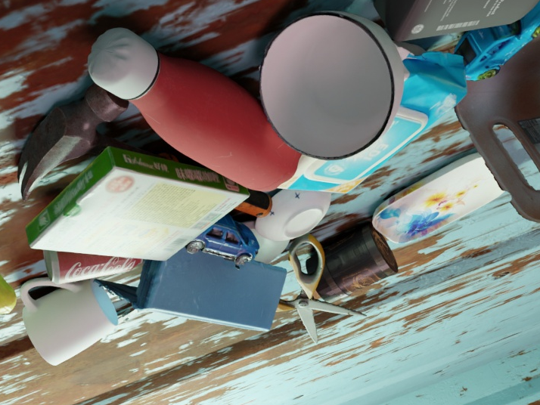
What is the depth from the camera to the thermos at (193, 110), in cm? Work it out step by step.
Opposite edges: (92, 45), (296, 172)
Actual size parallel to the image plane ~ 19.4 cm
Size in pixels = sqrt((296 - 92)**2 + (172 - 45)**2) = 240 px
Focal length ~ 690 px
Distance from the camera = focal length * actual size / size in pixels = 690 * 19.4 / 240 = 55.8 cm
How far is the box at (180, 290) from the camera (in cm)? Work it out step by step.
Opposite edges: (97, 280), (276, 310)
Actual size parallel to the image plane ~ 22.7 cm
Size in pixels = sqrt((276 - 97)**2 + (310 - 280)**2) = 181 px
Distance from the camera = focal length * actual size / size in pixels = 690 * 22.7 / 181 = 86.5 cm
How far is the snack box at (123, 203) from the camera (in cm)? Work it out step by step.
Opposite edges: (26, 233), (248, 193)
Actual size parallel to the image plane ~ 21.0 cm
Size in pixels = sqrt((248 - 26)**2 + (233 - 193)**2) = 226 px
Distance from the camera = focal length * actual size / size in pixels = 690 * 21.0 / 226 = 64.1 cm
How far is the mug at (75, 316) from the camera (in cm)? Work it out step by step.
Opposite edges: (22, 319), (117, 319)
Actual size parallel to the image plane ~ 11.3 cm
Size in pixels = 117 - 22 = 95 px
Distance from the camera = focal length * actual size / size in pixels = 690 * 11.3 / 95 = 82.1 cm
